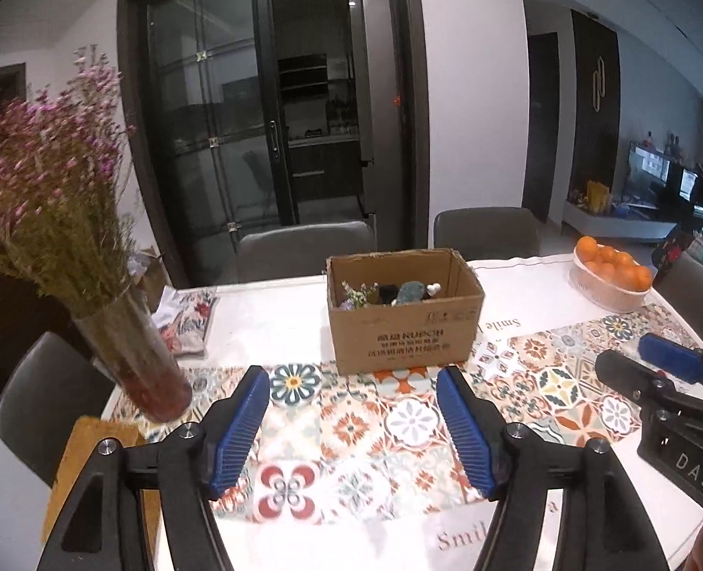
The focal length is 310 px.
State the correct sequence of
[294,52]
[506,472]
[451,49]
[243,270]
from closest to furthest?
[506,472]
[243,270]
[451,49]
[294,52]

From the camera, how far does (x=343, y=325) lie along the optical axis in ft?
1.452

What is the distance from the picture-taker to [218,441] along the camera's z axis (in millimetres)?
77

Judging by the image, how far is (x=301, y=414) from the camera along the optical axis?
0.447 meters

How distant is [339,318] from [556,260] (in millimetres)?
734

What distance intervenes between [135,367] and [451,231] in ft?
2.664

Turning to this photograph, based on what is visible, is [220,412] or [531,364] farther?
[531,364]

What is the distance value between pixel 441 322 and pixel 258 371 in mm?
375

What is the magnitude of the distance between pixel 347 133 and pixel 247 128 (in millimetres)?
2065

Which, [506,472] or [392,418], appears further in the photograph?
[392,418]

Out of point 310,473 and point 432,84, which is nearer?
point 310,473

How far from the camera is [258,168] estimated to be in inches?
59.31

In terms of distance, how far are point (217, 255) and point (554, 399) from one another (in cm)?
184.0

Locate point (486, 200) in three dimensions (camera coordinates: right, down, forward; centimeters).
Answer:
(75.8, -48.2, 154.7)

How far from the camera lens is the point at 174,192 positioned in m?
1.524

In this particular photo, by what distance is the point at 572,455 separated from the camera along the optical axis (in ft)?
0.219

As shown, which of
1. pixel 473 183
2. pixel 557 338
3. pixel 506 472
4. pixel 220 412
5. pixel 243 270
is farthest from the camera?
pixel 473 183

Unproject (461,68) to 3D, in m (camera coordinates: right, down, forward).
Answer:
(0.536, -1.069, 1.145)

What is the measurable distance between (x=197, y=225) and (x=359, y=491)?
5.689ft

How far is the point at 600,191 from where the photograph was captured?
76.44 inches

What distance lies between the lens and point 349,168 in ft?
10.672

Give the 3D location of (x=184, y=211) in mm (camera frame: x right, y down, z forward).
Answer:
(-1002, -450, 1593)

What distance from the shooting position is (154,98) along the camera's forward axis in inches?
46.71
